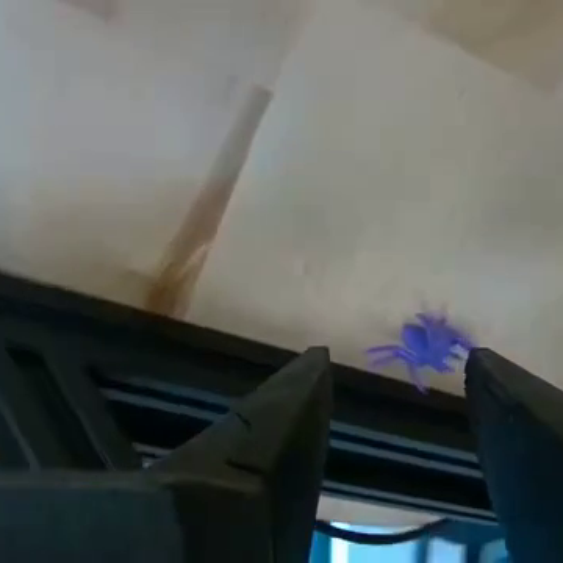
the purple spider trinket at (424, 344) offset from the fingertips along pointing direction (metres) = 0.041
